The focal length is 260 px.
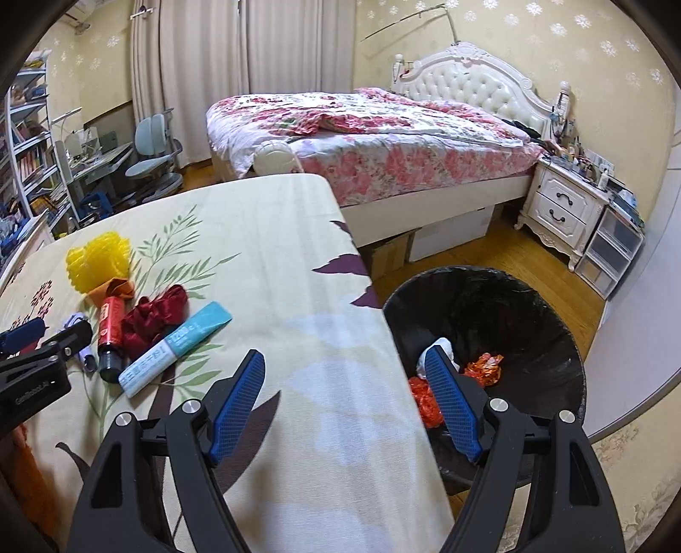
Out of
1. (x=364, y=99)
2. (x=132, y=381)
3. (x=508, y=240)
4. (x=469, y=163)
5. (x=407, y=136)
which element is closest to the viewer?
(x=132, y=381)

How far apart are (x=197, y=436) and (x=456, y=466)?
21.8 centimetres

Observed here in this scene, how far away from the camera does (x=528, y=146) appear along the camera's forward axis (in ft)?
3.524

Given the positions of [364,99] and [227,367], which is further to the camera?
[364,99]

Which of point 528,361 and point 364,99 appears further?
point 364,99

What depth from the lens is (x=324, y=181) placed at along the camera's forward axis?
0.344 meters

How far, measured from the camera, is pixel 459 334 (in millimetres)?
350

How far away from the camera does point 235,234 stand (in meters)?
0.241

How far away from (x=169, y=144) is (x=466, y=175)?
7.946 feet

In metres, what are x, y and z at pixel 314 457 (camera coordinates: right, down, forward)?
(-0.015, 0.087, 0.112)

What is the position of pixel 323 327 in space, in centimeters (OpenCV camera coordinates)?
(-1.4, 2.7, 17.1)

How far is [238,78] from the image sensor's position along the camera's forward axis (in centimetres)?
185.5

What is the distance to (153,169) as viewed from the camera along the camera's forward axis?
1605mm

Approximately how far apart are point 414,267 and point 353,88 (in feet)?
9.017

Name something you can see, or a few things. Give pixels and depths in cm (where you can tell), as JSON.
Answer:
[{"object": "white nightstand", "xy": [562, 208], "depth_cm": 112.4}, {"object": "can", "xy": [112, 332]}, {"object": "black-lined bin", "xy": [510, 306], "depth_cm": 30.9}]

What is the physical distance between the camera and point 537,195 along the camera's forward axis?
124.9cm

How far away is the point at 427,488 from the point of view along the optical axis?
0.335 feet

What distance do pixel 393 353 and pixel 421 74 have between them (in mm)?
2847
